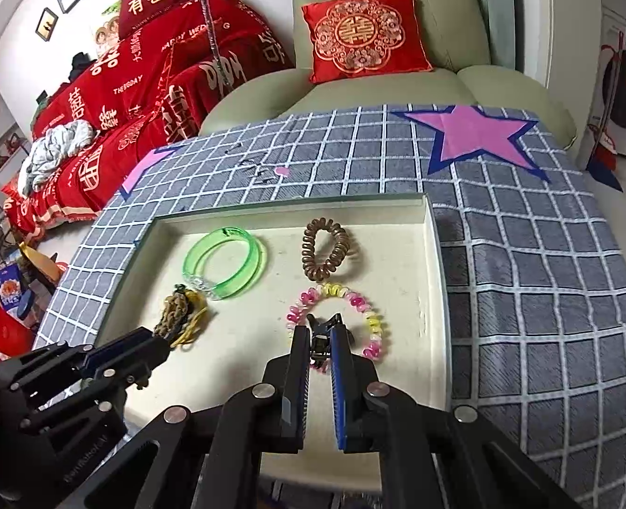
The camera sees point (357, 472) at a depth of 13.8 centimetres.
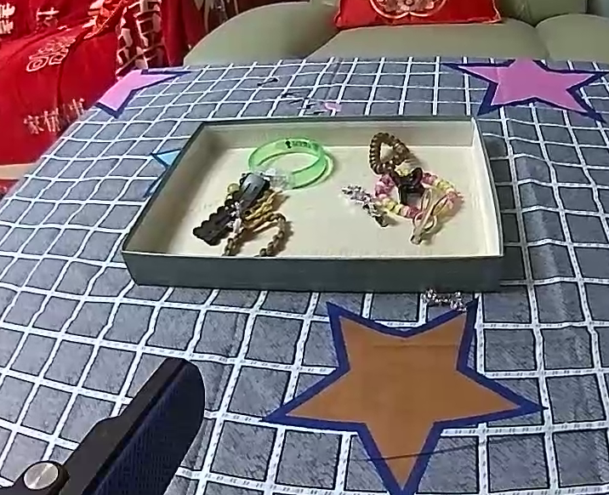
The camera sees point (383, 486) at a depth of 26.6 centimetres.
